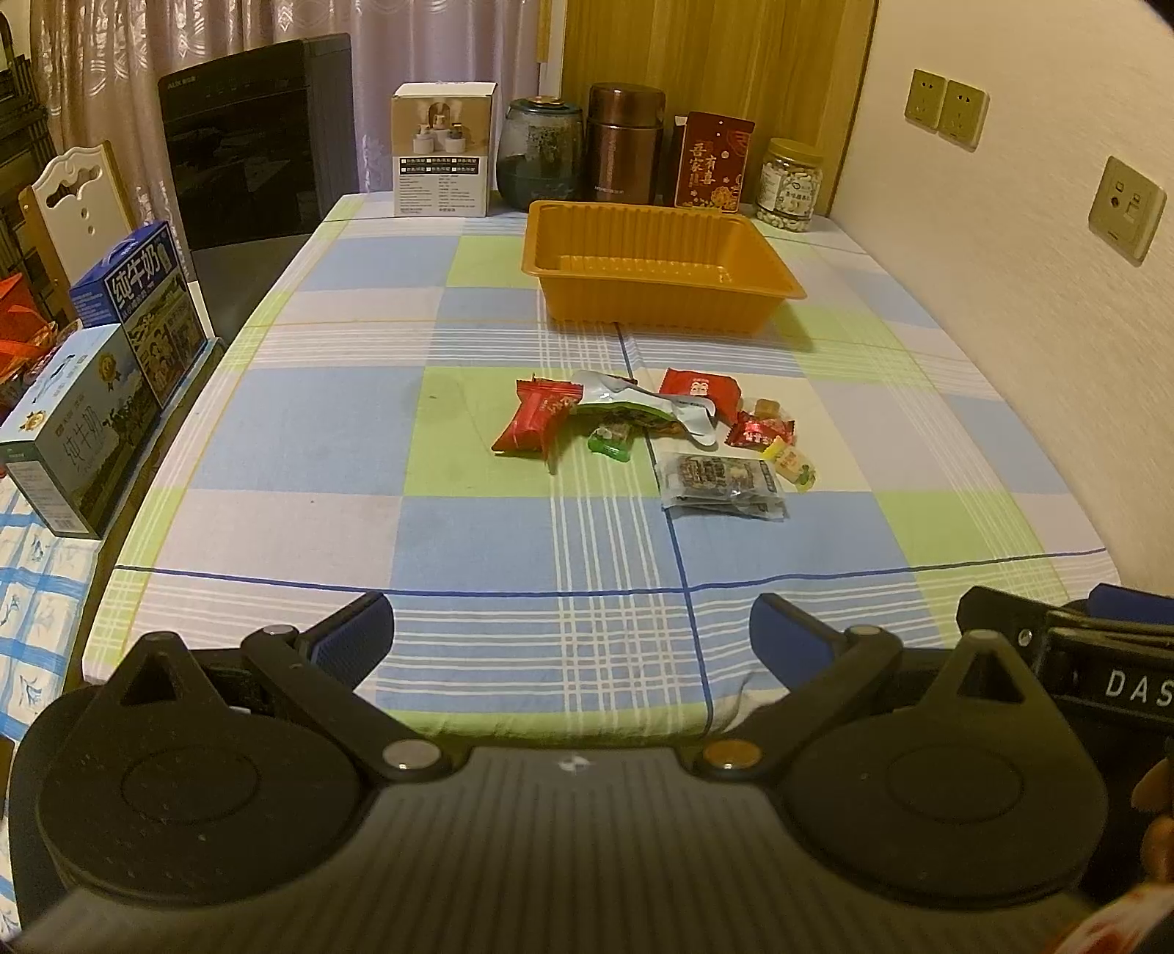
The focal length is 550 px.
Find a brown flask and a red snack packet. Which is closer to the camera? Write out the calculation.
Brown flask: pixel (625, 114), depth ≈ 64.3 cm
Red snack packet: pixel (719, 389), depth ≈ 42.8 cm
Depths: 42.8 < 64.3
Closer to the camera: red snack packet
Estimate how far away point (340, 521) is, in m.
0.334
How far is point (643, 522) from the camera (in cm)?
35.7
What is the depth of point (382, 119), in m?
1.345
